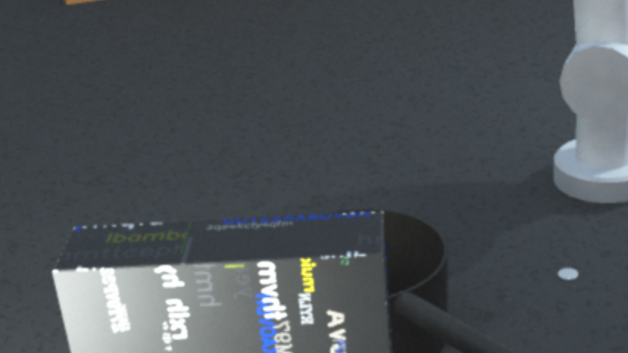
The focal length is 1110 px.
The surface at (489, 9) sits 1.91 meters from the camera.
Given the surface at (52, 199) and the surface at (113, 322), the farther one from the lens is the surface at (52, 199).
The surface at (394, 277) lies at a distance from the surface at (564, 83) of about 0.30 meters.
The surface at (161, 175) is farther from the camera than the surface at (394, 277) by 0.30 meters.
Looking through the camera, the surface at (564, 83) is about 1.24 meters away.
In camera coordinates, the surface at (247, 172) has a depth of 1.43 meters.
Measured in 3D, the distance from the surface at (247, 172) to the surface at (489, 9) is 0.68 meters.
